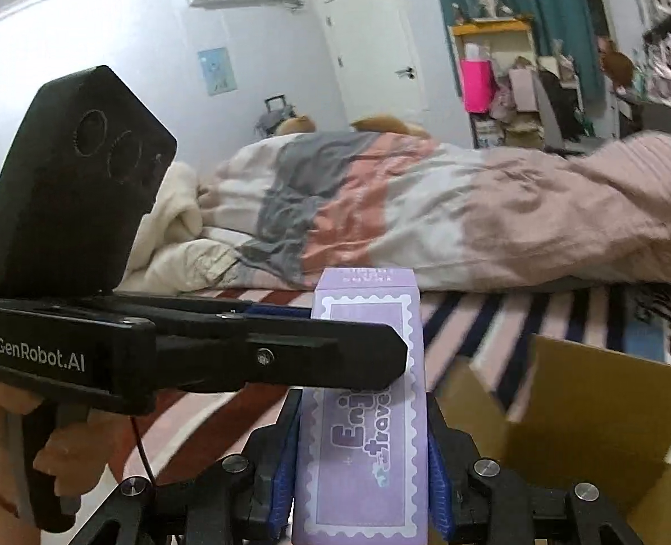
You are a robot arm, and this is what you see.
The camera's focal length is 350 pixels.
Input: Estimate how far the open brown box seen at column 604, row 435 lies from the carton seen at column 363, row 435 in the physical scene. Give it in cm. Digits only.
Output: 20.1
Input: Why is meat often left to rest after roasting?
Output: So it keeps its juices
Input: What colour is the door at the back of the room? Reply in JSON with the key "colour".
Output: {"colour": "white"}
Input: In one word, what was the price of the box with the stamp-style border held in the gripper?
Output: Unknown
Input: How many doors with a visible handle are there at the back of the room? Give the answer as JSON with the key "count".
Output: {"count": 1}
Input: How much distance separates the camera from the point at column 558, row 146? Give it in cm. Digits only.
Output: 146.9
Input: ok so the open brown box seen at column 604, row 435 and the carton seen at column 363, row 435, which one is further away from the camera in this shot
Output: open brown box
